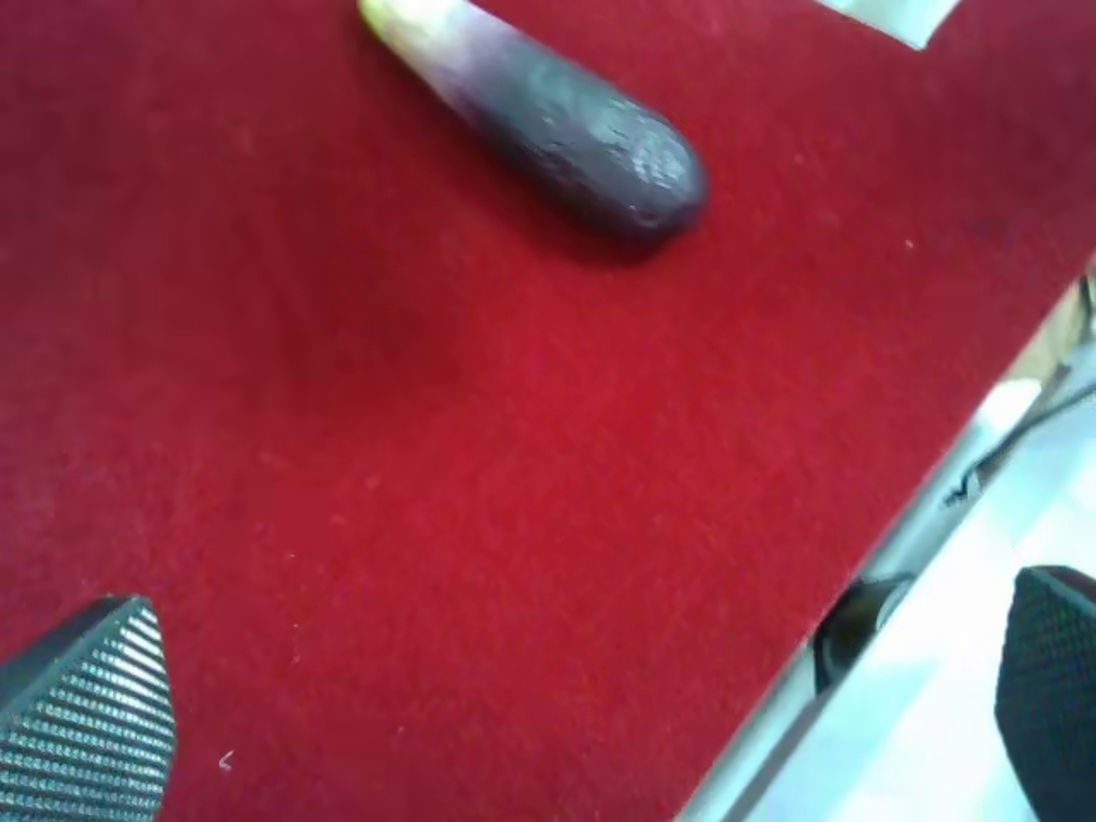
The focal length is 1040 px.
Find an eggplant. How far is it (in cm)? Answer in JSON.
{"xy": [567, 129], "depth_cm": 35.9}
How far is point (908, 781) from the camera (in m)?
0.533
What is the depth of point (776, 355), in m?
0.389
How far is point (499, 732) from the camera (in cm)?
34.7
